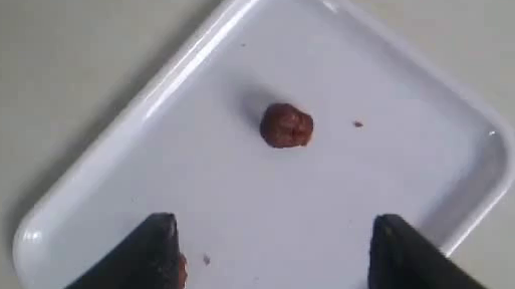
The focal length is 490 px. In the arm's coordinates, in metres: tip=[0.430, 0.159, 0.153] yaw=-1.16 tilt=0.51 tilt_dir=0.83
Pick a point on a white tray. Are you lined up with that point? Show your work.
White tray: pixel (280, 219)
Where the gripper would land: (333, 198)
Offset right in the picture ≈ -0.031 m
Offset up in the picture ≈ -0.013 m
Picture right, in the arm's axes = (cos(yaw), sin(yaw)) = (cos(-1.16), sin(-1.16)) = (0.399, -0.917)
Picture up, in the arm's axes = (-sin(yaw), cos(yaw)) = (0.917, 0.399)
Move = offset right × picture right + offset up × picture up = -0.031 × (0.399, -0.917) + (-0.013) × (0.917, 0.399) = (-0.024, 0.023) m
Target = tip + move = (0.430, 0.159) + (-0.024, 0.023) = (0.406, 0.182) m
Distance to move = √((-0.024)² + 0.023²) = 0.033 m
Lined up (within 0.02 m)? 0.033 ≥ 0.02, so no
